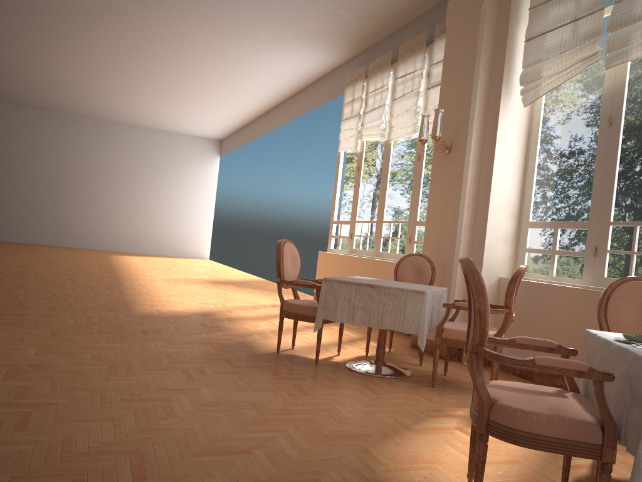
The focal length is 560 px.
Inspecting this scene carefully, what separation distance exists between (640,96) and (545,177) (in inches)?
39.0

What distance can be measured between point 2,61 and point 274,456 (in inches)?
484

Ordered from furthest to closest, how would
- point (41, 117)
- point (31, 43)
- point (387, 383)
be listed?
point (41, 117)
point (31, 43)
point (387, 383)

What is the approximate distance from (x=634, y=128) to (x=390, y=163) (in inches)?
142

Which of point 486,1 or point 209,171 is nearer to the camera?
point 486,1

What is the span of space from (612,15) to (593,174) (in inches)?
45.3

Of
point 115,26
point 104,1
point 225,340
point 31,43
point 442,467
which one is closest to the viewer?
point 442,467

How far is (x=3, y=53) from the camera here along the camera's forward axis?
10995 mm

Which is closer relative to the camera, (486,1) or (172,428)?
(172,428)

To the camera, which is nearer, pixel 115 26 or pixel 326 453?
pixel 326 453

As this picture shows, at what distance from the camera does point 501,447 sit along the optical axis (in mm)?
2798

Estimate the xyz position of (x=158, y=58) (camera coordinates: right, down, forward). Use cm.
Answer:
(-298, -349, 1023)

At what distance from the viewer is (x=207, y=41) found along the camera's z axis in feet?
29.8

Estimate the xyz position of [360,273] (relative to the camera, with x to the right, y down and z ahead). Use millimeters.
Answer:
(537, 353, 7500)

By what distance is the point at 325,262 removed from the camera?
868 cm

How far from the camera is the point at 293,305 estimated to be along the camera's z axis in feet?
14.3

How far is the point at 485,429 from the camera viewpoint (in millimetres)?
1989

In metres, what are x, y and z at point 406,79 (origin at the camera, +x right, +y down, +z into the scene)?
(1.09, -2.14, 7.08)

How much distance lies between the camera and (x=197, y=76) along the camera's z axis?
11212 millimetres

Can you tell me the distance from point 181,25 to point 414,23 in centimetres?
356

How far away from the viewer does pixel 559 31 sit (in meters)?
4.50

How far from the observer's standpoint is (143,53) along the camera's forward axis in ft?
33.0

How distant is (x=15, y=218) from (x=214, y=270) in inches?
283
